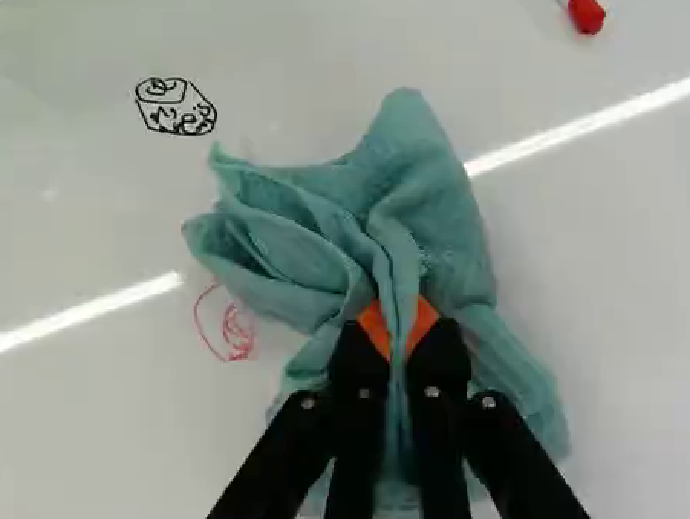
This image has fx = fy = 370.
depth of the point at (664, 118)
21 cm
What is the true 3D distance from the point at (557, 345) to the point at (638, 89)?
19 cm
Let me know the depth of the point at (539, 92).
23 cm
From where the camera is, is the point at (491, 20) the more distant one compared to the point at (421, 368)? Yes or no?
Yes
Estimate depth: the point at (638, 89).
22 cm
